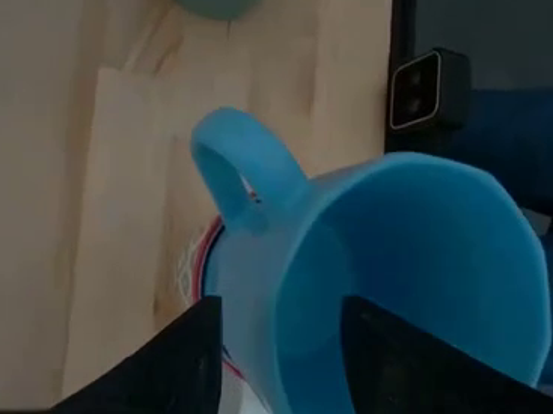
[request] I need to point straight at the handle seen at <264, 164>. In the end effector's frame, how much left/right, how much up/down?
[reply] 1 centimeter to the left, then 3 centimeters up.
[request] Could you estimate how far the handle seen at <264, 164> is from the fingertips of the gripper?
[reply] Approximately 4 centimeters.
